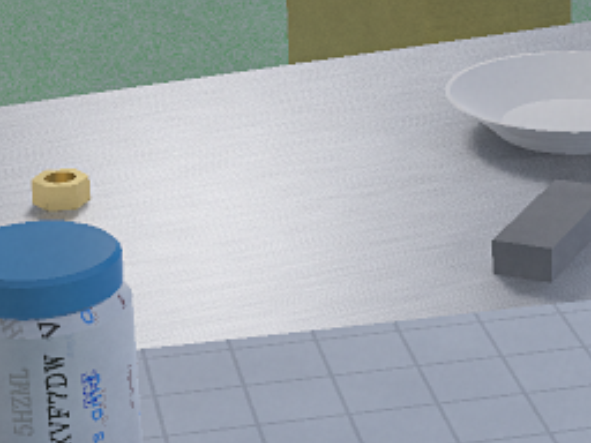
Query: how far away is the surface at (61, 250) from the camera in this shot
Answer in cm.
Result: Approximately 78.7cm.
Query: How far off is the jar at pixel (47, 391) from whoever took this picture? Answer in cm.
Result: Approximately 77.4cm.
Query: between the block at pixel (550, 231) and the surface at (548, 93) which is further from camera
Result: The surface at (548, 93).
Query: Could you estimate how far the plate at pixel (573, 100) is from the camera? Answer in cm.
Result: Approximately 126.5cm.
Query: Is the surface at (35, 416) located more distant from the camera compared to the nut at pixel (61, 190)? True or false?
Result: False.
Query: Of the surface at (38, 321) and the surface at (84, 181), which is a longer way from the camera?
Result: The surface at (84, 181).
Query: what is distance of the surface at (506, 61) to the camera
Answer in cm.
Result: Approximately 128.0cm.
